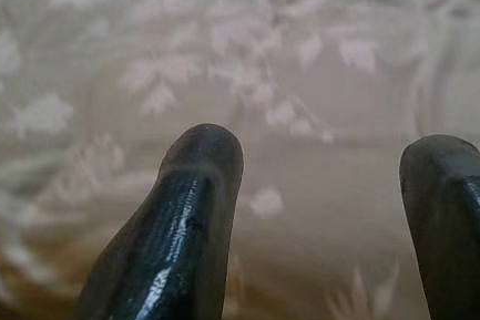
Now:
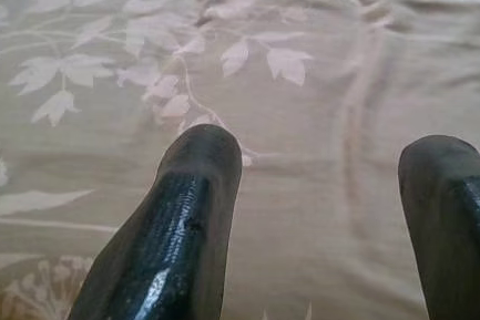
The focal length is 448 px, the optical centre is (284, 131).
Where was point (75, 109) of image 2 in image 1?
[175, 101]
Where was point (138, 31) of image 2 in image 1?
[221, 32]
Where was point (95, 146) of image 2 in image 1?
hidden
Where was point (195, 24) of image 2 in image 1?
[271, 23]
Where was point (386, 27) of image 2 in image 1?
[446, 14]
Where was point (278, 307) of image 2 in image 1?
[368, 262]
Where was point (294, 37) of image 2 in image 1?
[361, 28]
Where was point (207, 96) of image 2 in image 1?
[288, 84]
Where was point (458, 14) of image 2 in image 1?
out of view
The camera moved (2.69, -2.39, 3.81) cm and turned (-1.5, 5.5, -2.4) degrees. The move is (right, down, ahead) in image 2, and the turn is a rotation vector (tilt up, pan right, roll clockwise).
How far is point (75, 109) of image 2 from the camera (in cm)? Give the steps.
In image 1: (175, 101)
Lens distortion: small
Corrected for the turn = (175, 101) rotated by (1.5, -5.5, 2.4) degrees = (130, 83)
Disparity in x = 130 - 75 = 55 px
Pixels from centre = 130 - 284 = -154 px
Depth = (focal length · move right - pixels from centre · move ahead) / disparity = (448 · 2.69 - (-154) · 3.81) / 55 = (1205.12 - (-586.74)) / 55 = 1791.86 / 55 = 32.6 cm
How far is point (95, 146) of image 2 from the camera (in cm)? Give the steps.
In image 1: hidden, so can't triangulate
Estimated depth ≈ 31.7 cm
